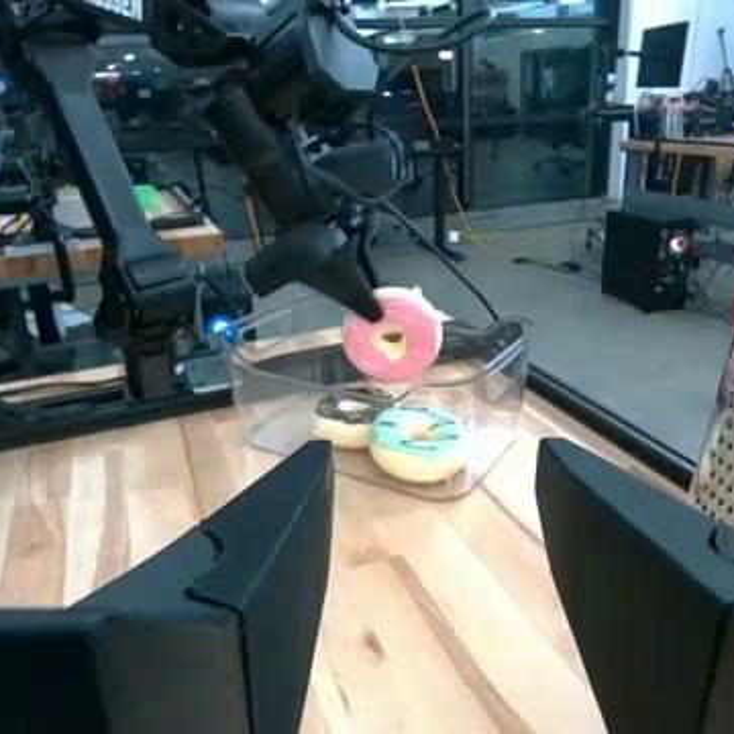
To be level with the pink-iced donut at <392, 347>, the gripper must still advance 16.8 inches.
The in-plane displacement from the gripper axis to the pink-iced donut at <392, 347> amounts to 0.3 inches left and 5.0 inches down.
